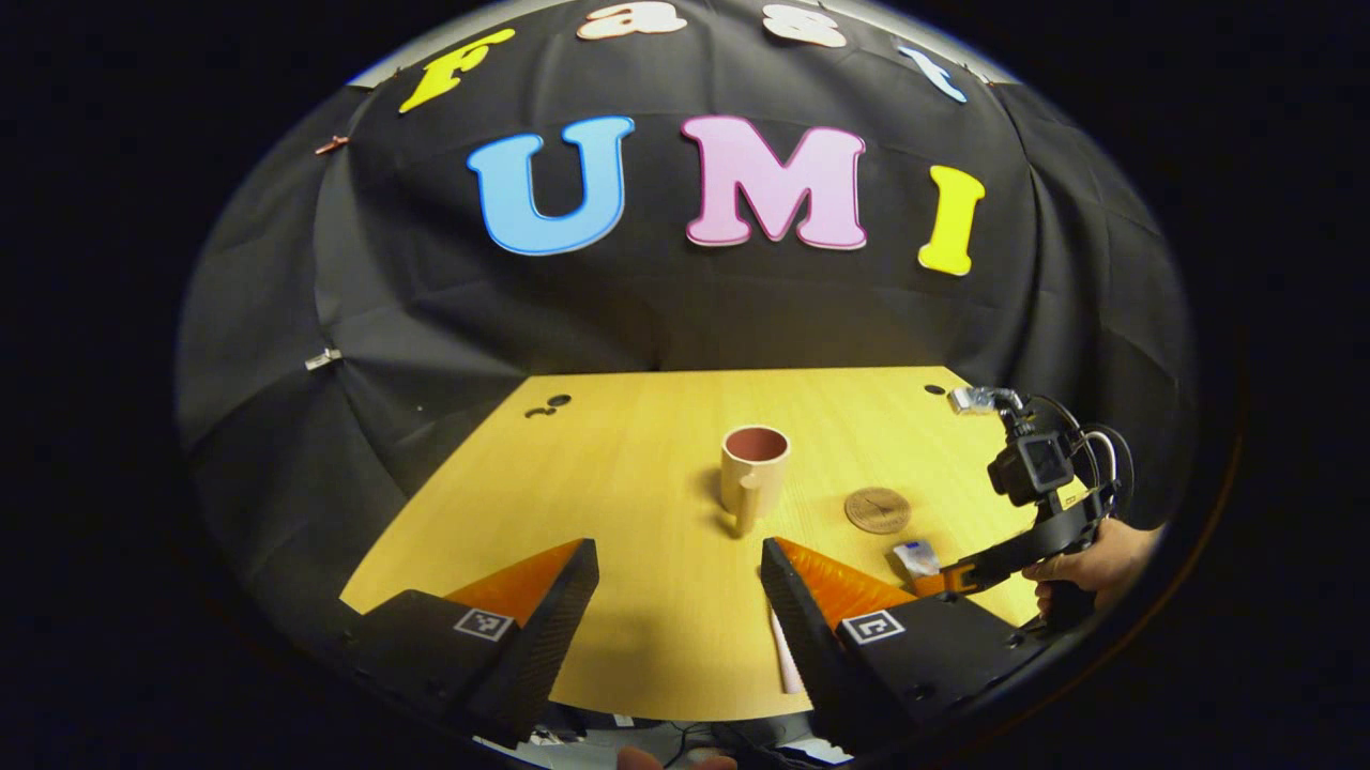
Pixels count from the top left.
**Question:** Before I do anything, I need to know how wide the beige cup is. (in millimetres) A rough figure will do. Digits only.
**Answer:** 70

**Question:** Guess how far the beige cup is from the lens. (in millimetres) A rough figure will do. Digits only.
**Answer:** 414

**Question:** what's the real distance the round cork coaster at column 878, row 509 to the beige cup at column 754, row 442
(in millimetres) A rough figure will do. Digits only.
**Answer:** 198

